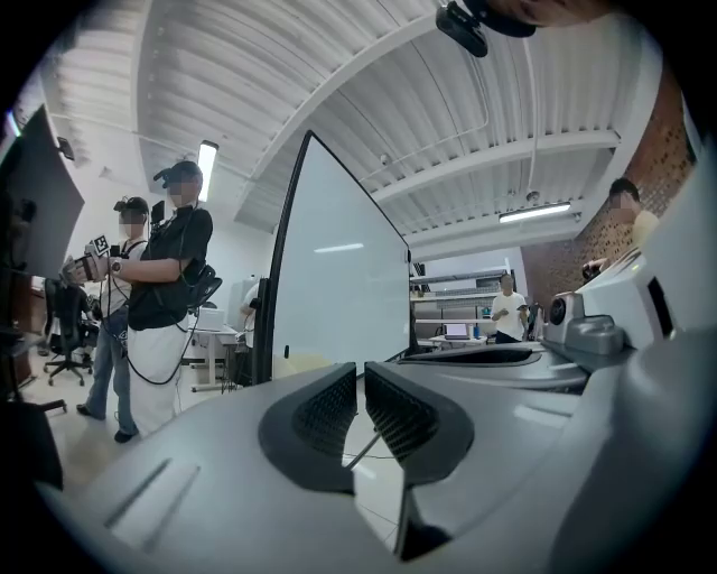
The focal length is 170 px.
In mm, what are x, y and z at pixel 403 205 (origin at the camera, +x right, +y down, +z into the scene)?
(770, -1388, 2774)

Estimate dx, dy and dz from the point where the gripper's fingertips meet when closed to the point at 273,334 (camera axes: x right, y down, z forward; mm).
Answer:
(-204, 62, 243)

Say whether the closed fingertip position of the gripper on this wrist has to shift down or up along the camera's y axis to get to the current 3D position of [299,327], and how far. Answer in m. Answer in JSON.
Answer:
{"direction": "down", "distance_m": 0.061}

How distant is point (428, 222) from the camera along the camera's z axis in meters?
3.25

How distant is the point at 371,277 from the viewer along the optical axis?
80.8cm

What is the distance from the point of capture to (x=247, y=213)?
9.745 feet

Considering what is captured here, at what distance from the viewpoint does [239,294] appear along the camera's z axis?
95.53 inches

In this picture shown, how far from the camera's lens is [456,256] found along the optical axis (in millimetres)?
3518

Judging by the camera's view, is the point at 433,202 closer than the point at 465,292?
Yes

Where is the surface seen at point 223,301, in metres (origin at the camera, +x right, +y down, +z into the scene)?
(-2.522, 0.309, 2.618)

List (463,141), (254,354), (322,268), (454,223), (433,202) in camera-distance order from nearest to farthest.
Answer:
(254,354) → (322,268) → (463,141) → (433,202) → (454,223)

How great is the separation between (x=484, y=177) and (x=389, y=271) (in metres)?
2.26

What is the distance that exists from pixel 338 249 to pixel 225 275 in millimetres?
3227

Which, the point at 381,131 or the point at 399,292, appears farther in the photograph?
the point at 381,131

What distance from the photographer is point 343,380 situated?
9.0cm

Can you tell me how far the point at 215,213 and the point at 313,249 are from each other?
3.54 m

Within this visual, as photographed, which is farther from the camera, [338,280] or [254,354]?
[338,280]

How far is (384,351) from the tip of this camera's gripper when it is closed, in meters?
0.84

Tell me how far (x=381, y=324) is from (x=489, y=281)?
11.223 feet

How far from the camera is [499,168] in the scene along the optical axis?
159.2 centimetres

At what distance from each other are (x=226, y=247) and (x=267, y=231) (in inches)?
39.30

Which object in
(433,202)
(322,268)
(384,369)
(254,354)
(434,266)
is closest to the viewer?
(384,369)

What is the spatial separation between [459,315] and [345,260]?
4.21 m

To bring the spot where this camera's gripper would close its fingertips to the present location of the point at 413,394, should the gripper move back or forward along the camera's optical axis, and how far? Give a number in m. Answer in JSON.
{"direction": "back", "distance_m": 0.044}

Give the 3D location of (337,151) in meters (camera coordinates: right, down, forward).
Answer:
(-0.272, -1.614, 1.740)

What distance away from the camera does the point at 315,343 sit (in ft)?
1.52

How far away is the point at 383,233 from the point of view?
3.287 ft
